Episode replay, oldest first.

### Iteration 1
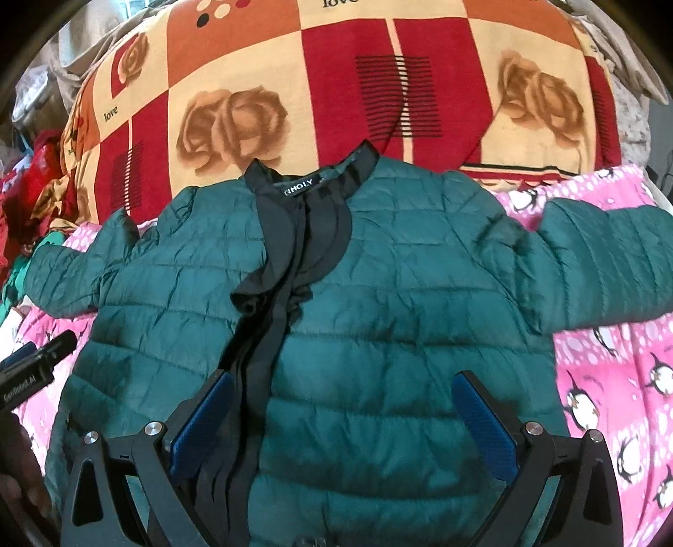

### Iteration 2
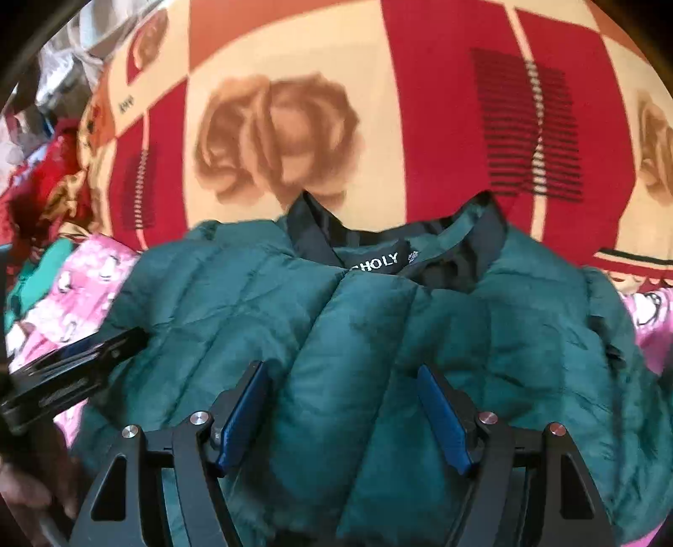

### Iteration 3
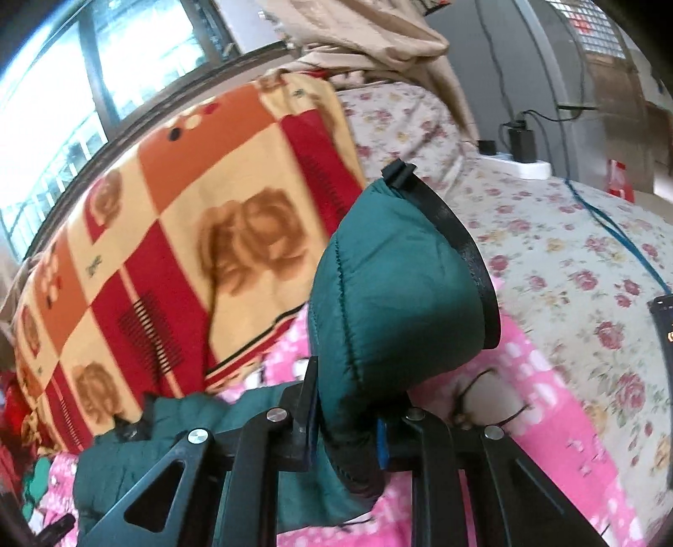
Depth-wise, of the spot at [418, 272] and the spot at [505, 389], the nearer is the spot at [418, 272].
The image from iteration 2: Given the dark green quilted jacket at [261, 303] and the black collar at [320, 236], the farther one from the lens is the black collar.
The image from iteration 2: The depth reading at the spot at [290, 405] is 0.108 meters.
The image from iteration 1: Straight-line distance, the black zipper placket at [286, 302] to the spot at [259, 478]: 0.120 meters.
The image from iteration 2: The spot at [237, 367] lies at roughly 0.121 meters from the camera.
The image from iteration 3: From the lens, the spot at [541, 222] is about 0.249 meters away.
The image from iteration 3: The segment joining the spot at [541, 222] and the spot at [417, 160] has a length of 0.233 meters.
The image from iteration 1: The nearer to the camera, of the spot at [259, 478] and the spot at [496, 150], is the spot at [259, 478].
